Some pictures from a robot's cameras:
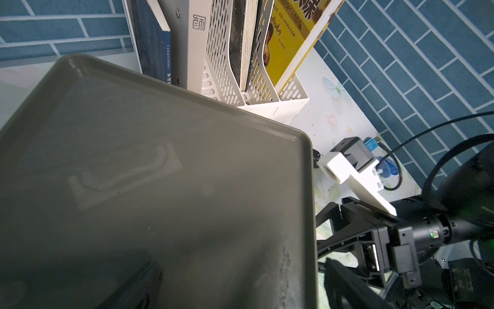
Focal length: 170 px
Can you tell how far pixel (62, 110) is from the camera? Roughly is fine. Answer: 114 mm.
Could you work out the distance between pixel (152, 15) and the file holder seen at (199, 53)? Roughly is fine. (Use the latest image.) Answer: 63 mm.
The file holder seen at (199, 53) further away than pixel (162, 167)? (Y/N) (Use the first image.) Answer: Y.
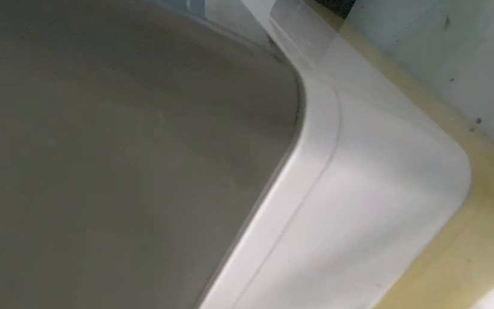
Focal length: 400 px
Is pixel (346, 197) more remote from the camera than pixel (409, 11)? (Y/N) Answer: N.
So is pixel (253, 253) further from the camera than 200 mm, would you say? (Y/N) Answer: N.
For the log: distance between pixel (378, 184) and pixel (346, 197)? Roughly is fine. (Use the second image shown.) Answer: 9 mm.
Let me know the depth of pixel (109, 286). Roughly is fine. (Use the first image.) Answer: 89 mm.
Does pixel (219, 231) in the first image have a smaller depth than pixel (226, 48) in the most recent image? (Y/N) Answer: N.
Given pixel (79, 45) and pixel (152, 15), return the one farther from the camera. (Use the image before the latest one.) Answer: Pixel (79, 45).
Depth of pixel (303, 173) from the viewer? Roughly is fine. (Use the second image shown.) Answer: 88 mm.
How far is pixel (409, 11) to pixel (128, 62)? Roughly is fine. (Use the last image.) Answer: 234 mm.
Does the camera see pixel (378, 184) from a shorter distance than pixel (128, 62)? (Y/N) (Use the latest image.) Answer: N.
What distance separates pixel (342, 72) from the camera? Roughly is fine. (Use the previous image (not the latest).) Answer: 640 mm.
